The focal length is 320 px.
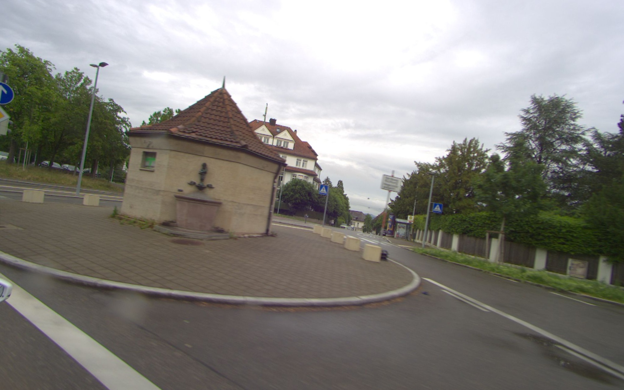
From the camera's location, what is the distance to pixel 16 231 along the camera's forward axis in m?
6.62

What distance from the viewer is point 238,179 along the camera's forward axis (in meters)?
9.67

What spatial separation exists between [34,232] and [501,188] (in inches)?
702

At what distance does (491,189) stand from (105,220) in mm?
16997

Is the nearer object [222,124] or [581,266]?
[222,124]

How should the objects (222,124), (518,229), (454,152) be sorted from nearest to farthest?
(222,124), (518,229), (454,152)

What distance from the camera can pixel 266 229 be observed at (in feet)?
36.1

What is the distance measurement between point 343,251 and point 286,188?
151 ft

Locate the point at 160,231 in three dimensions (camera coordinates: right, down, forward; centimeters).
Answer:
(-401, 71, 841)

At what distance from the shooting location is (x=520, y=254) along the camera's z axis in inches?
776

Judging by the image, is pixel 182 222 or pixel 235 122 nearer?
pixel 182 222

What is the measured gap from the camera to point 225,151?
940cm

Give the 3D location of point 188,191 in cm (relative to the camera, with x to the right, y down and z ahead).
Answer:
(-361, -34, 932)

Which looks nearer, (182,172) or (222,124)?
(182,172)

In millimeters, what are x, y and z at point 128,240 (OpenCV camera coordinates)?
(-4079, 769, 7082)

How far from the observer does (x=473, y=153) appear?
85.3 feet

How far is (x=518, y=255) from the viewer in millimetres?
19804

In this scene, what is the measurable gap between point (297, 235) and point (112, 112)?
30835 millimetres

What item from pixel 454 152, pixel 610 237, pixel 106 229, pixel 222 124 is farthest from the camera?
pixel 454 152

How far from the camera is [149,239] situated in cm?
739

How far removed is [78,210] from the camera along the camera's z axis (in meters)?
11.0

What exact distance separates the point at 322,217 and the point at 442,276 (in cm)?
5098

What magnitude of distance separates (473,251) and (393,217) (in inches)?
1350
